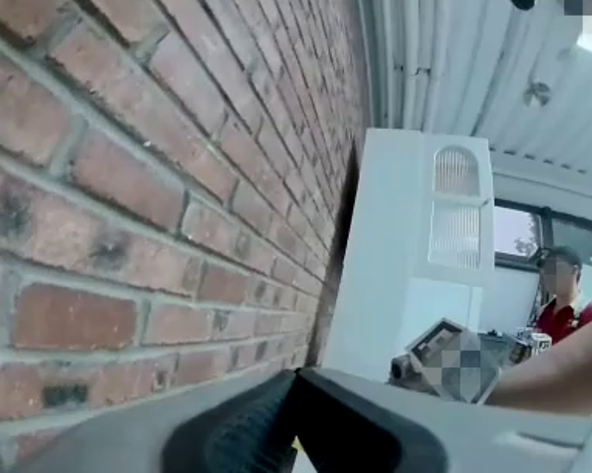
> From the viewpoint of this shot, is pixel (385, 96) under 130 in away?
Yes.
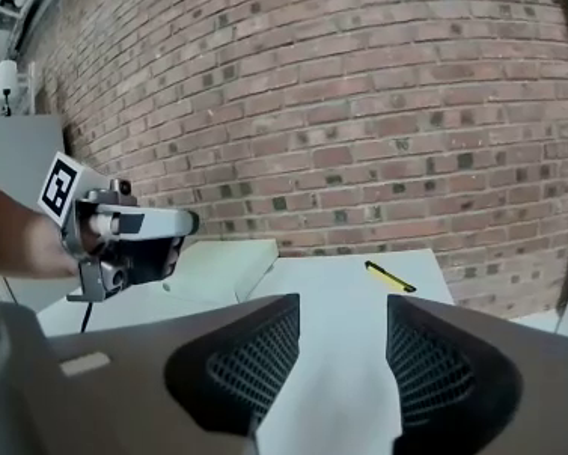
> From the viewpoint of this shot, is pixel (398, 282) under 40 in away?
Yes.
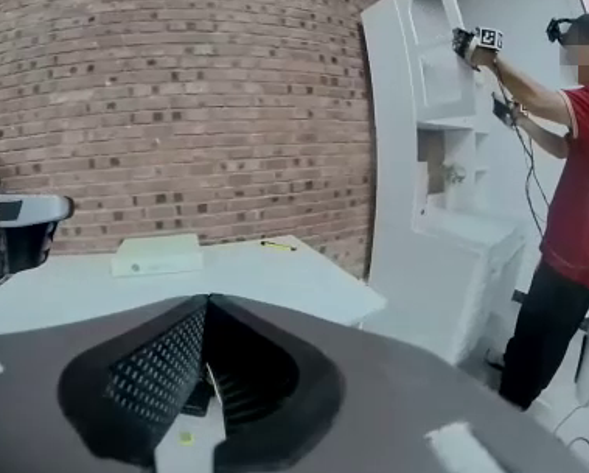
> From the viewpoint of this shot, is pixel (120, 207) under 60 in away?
Yes.
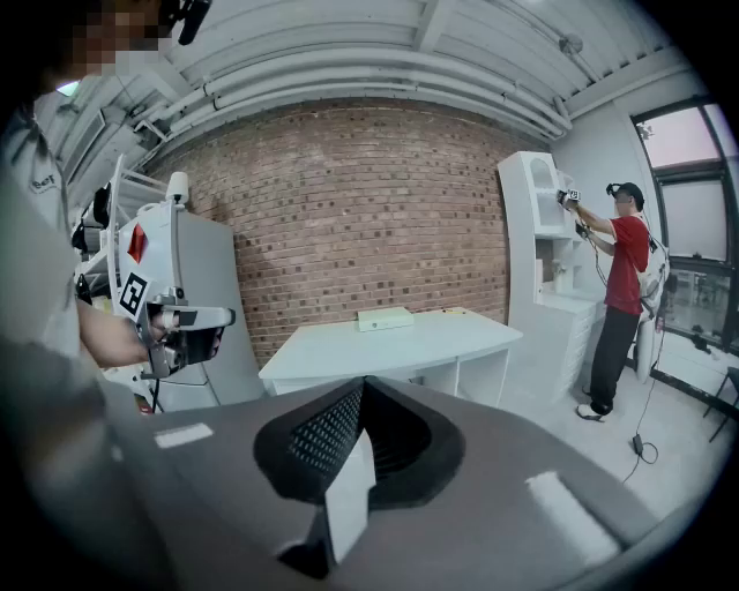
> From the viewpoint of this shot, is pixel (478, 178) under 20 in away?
No.
